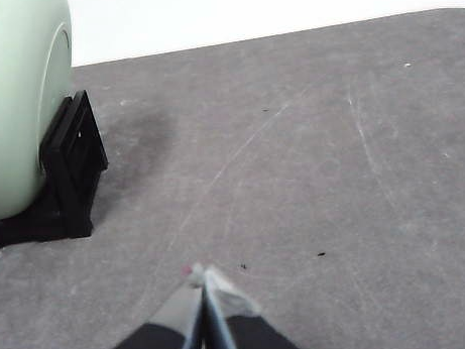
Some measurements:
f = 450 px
the green plate located at 20,89 left-right relation to gripper ... Left
the green plate located at 20,89 forward offset from the gripper tips along the gripper's pointing direction ... 17.3 centimetres
the green plate located at 20,89 height off gripper centerline, wrist view ... 3.0 centimetres up
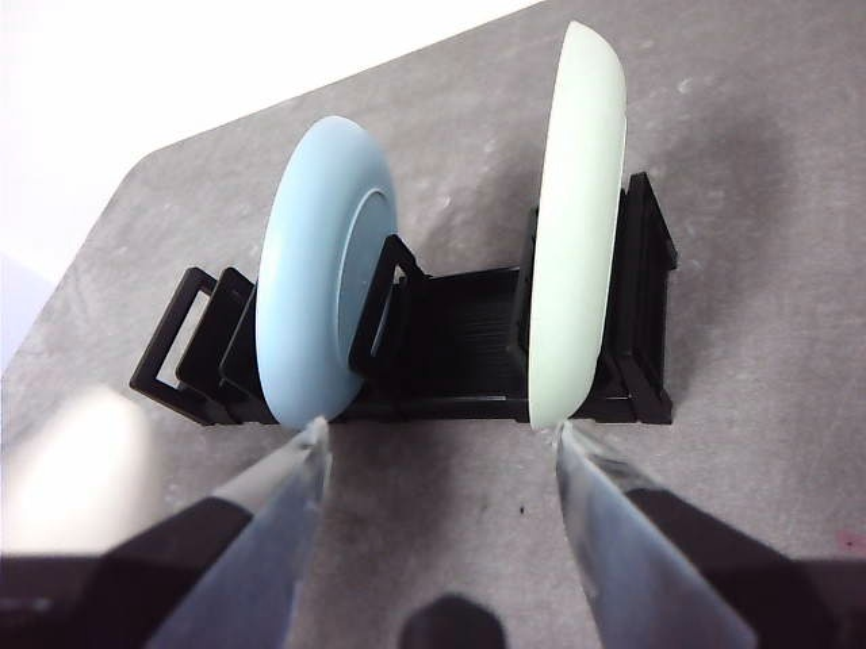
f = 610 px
the rack located at 445,326 forward offset from the gripper tips along the gripper's pointing direction ... 31.1 centimetres
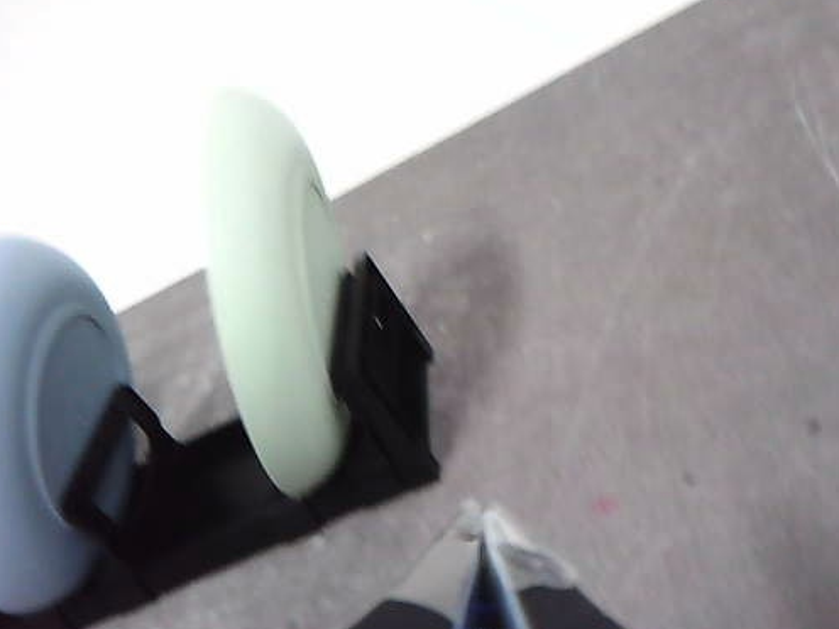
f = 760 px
the sage-green plate located at 273,293 forward offset from the gripper tips along the gripper's pointing direction ... 18.7 centimetres
